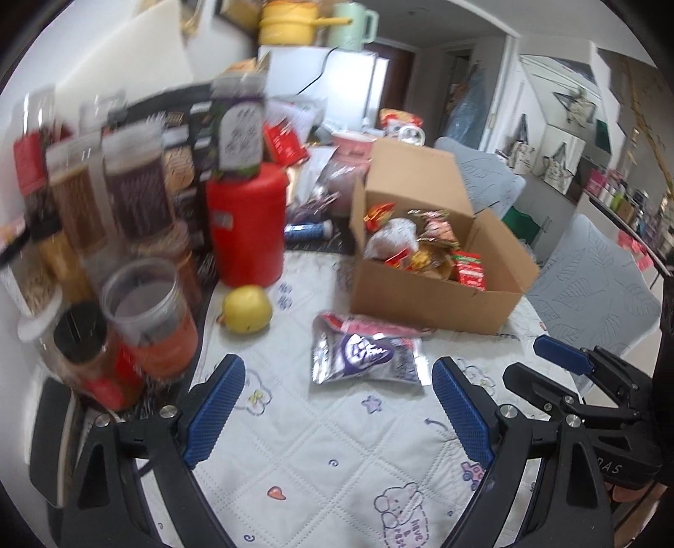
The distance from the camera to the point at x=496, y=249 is 37.4 centimeters.
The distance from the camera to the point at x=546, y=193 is 159.6 centimeters.
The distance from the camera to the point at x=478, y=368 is 29.0 centimeters.
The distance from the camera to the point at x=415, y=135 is 72.5 centimeters.
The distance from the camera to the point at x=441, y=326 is 33.3 centimeters.
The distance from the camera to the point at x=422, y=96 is 260.3 centimeters.
